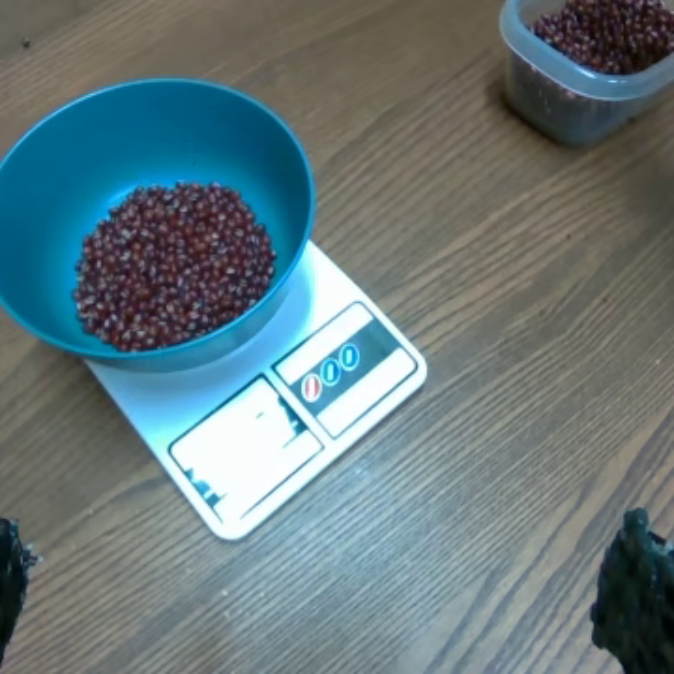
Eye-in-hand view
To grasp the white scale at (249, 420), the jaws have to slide left.
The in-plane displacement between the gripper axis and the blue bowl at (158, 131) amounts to 3.8 inches to the left and 0.9 inches up.
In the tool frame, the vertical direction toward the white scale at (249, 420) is down.
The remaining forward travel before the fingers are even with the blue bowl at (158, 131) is 12.0 inches.
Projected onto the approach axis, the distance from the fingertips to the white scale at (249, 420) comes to 8.4 inches.
